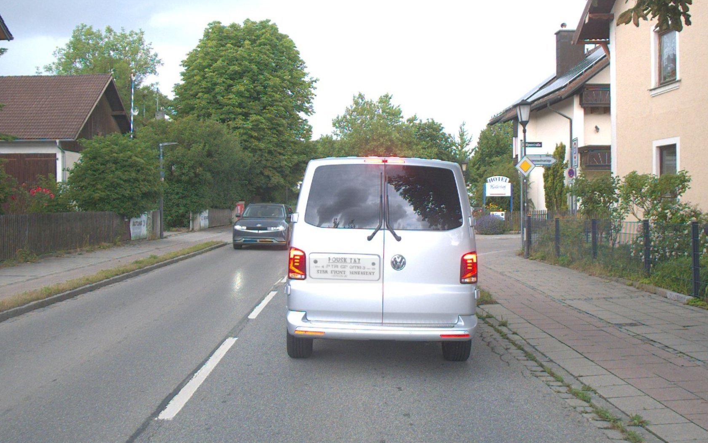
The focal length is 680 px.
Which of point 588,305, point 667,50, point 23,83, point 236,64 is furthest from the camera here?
point 236,64

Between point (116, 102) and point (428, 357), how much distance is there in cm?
4189

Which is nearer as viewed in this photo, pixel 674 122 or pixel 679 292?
pixel 679 292

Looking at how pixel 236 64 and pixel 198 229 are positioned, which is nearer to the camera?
pixel 198 229

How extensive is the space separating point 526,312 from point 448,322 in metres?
4.13

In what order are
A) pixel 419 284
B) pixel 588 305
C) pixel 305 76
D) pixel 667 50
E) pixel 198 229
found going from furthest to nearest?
pixel 305 76, pixel 198 229, pixel 667 50, pixel 588 305, pixel 419 284

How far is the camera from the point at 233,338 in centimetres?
792

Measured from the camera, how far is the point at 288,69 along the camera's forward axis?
5068cm

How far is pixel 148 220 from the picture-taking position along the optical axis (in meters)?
26.3

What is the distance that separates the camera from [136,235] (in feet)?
81.1

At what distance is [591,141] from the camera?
37653mm

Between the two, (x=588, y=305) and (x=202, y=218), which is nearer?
(x=588, y=305)

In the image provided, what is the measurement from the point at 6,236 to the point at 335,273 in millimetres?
11858

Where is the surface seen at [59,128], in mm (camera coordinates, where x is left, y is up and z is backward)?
(16291, 4893, -37475)

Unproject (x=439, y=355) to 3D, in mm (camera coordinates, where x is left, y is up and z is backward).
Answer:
(-815, -1226, -6579)

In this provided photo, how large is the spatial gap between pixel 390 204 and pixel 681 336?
396 centimetres

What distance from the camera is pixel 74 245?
62.9ft

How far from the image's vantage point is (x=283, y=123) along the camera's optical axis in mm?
47987

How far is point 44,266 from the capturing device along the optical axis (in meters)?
15.7

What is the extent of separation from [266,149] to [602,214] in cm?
3454

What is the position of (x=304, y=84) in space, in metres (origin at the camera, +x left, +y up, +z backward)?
(3.81, 10.13, -52.70)

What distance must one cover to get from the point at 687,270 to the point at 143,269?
11.0m

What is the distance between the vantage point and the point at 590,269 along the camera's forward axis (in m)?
14.5
